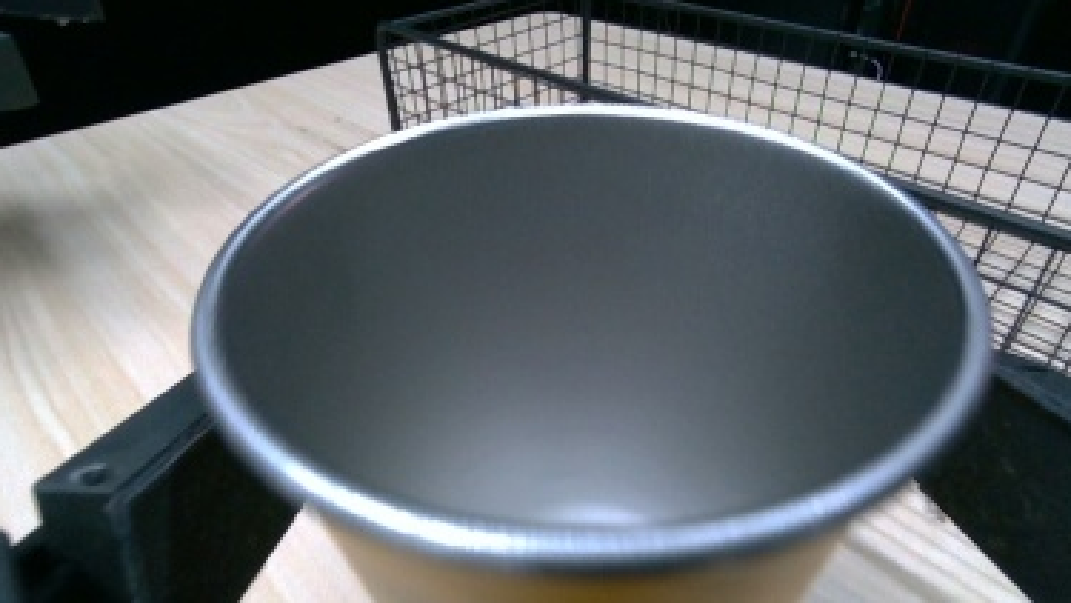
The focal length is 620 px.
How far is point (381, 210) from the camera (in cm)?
9.8
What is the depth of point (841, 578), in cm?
15.5
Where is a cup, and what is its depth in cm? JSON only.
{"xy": [592, 341], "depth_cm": 12.5}
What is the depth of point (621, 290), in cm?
11.9
